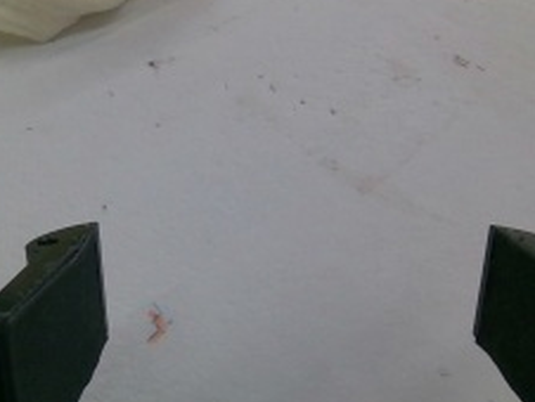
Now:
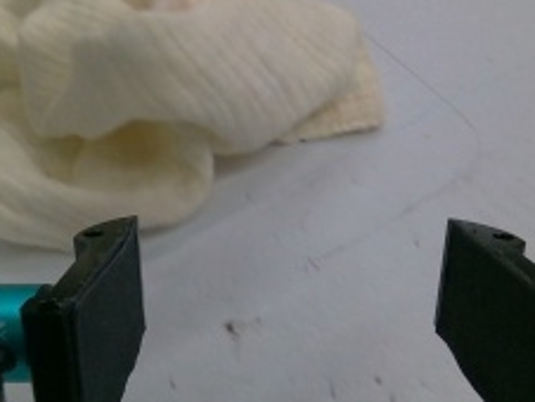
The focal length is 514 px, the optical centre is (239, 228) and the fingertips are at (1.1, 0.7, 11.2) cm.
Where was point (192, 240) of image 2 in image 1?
[122, 22]
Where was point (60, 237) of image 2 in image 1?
[26, 24]
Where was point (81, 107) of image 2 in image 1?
out of view
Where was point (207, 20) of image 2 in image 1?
out of view
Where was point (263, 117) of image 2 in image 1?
out of view
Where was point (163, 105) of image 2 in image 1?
out of view
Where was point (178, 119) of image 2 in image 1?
out of view
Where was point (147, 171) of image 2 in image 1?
out of view
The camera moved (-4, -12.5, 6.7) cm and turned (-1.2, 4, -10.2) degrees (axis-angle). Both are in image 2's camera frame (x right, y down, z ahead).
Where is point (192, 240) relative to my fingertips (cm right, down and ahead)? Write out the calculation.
Same point in image 1: (122, 22)
Lens distortion: small
Corrected for the turn = (122, 22) rotated by (1.2, -4, 10.2) degrees = (123, -15)
Disparity in y = -15 - 240 = -255 px
Pixels from centre = -15 - 228 = -243 px
Depth = (focal length * move down - pixels from centre * move ahead) / disparity = (514 * (-12.5) - (-243) * 6.7) / (-255) = (-6425 - (-1628.1)) / (-255) = -4796.9 / (-255) = 18.8 cm
Right of the camera = (x - centre x) * depth / focal length = (192 - 239) * 18.8 / 514 = -1.7 cm
Down from the camera = (y - centre y) * depth / focal length = (240 - 228) * 18.8 / 514 = 0.4 cm
Offset = (right, down, depth) - fingertips = (-1.7, 0.4, 18.8) - (1.1, 0.7, 11.2) = (-2.8, -0.3, 7.6) cm
If I closed now, would that point be between the fingertips? no
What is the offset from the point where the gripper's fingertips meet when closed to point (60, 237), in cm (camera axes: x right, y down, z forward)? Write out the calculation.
Same point in image 1: (26, 24)
Lens distortion: small
Corrected for the turn = (26, 24) rotated by (1.2, -4, 10.2) degrees = (23, -34)
Disparity in y = -34 - 237 = -271 px
Pixels from centre = -34 - 228 = -262 px
Depth = (focal length * move down - pixels from centre * move ahead) / disparity = (514 * (-12.5) - (-262) * 6.7) / (-271) = (-6425 - (-1755.4)) / (-271) = -4669.6 / (-271) = 17.2 cm
Right of the camera = (x - centre x) * depth / focal length = (60 - 239) * 17.2 / 514 = -6.0 cm
Down from the camera = (y - centre y) * depth / focal length = (237 - 228) * 17.2 / 514 = 0.3 cm
Offset = (right, down, depth) - fingertips = (-6.0, 0.3, 17.2) - (1.1, 0.7, 11.2) = (-7.1, -0.4, 6.0) cm
If I closed now, would that point be between the fingertips? no
